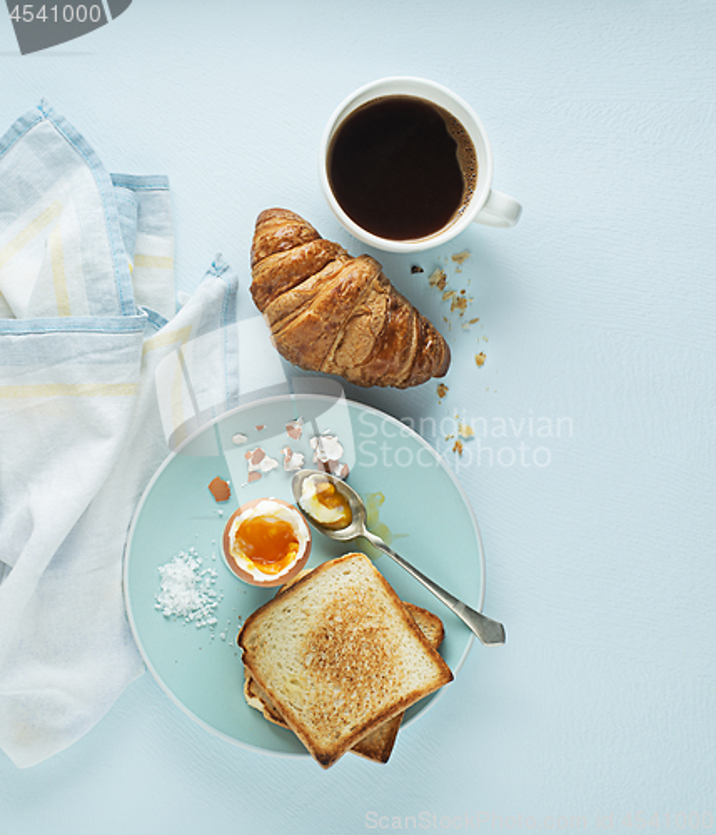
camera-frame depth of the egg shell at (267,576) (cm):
39.3
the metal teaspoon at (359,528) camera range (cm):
40.2
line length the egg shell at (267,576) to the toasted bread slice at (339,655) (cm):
5.6
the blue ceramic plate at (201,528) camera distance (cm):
40.2
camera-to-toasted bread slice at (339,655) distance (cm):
39.3
